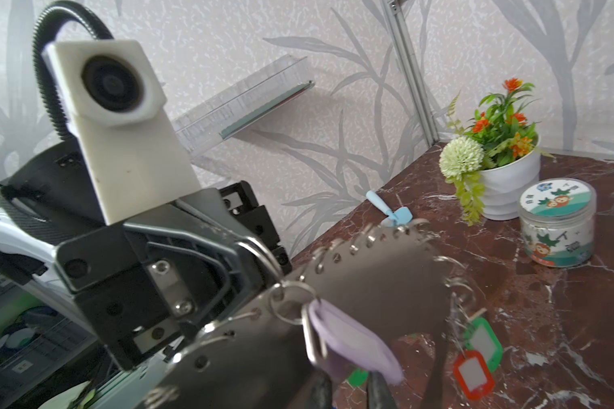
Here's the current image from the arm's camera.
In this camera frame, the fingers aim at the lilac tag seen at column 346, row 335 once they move up.
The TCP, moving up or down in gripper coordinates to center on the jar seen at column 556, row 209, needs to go 5.0 centimetres down.
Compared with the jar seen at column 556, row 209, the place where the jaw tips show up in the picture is lower.
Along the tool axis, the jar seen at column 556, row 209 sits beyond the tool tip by 25.7 centimetres.
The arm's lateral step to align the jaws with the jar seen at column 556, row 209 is 27.4 centimetres to the right.
